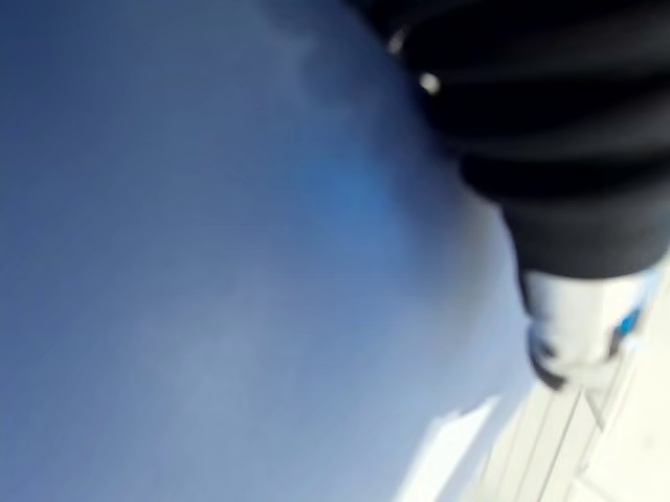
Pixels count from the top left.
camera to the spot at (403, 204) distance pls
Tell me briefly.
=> About 92 mm.
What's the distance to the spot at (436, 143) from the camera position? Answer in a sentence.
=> That's 96 mm.
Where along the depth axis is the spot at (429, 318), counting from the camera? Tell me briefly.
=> About 118 mm.
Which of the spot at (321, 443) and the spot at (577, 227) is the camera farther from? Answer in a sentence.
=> I think the spot at (321, 443).
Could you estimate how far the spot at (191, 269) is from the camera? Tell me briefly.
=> Roughly 65 mm.
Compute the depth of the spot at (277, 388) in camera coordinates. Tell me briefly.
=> 86 mm.
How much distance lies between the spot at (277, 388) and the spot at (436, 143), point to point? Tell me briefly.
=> ~84 mm
